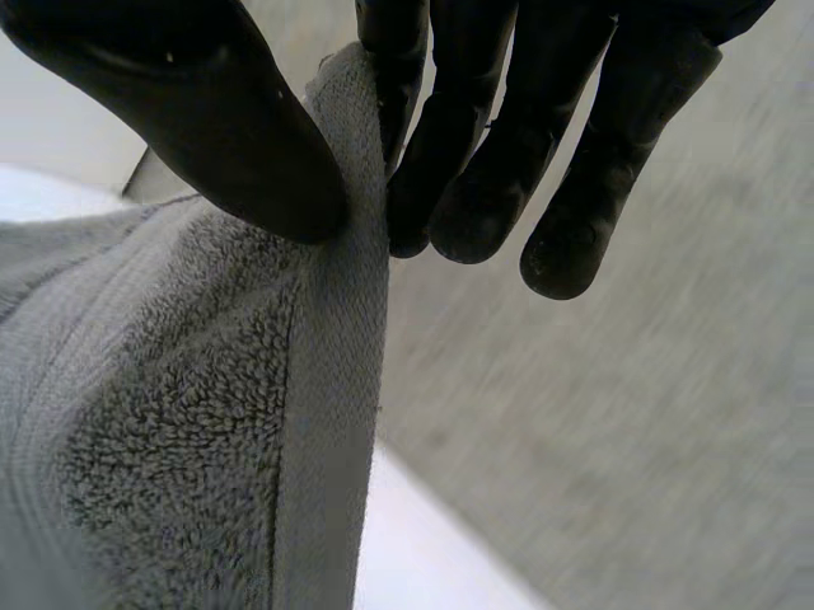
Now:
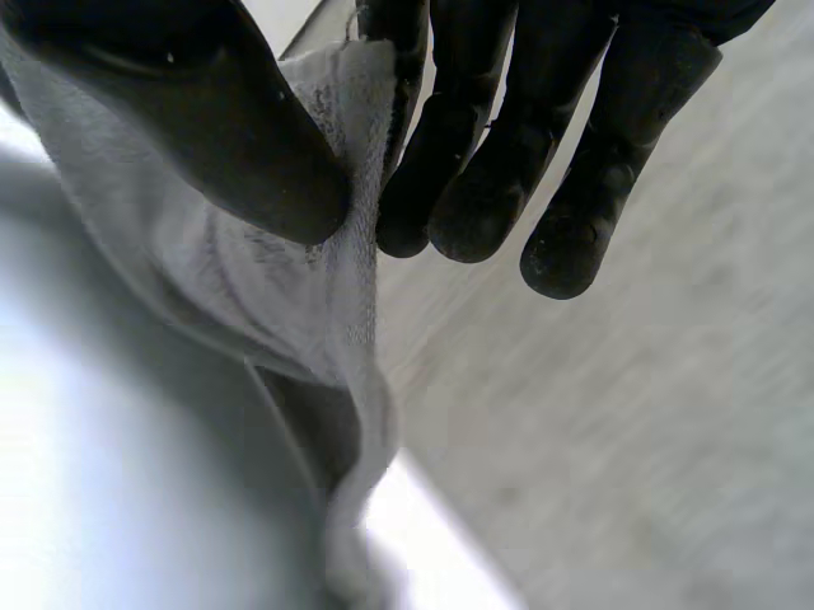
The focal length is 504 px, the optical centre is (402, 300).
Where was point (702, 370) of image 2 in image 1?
[580, 314]
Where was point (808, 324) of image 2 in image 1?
[649, 272]
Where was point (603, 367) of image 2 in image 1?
[509, 320]
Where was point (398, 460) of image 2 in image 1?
hidden
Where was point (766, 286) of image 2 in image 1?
[621, 245]
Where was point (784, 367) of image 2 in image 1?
[635, 306]
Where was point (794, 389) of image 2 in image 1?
[642, 321]
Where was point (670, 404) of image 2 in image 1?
[560, 342]
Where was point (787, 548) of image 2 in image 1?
[641, 433]
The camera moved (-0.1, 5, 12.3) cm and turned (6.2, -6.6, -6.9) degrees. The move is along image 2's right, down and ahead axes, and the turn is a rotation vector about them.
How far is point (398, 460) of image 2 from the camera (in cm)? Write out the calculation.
In image 1: hidden, so can't triangulate
Depth ≈ 63.3 cm
